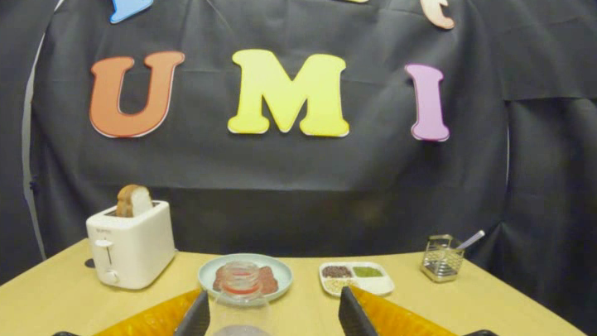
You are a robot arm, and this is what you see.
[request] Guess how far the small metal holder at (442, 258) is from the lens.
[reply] 540 mm
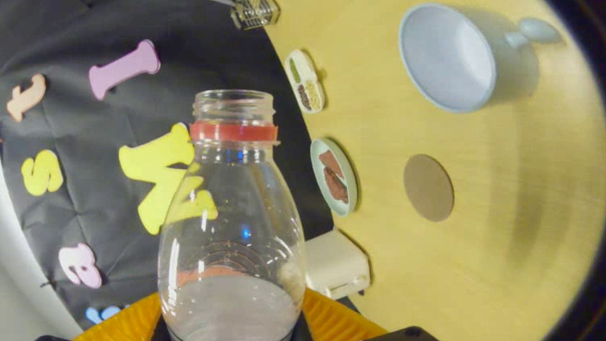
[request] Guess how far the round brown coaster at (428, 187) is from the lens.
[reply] 314 mm
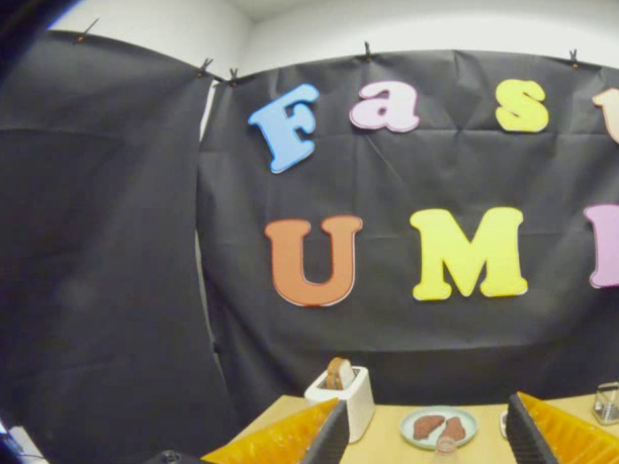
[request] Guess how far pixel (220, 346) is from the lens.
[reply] 1149 mm
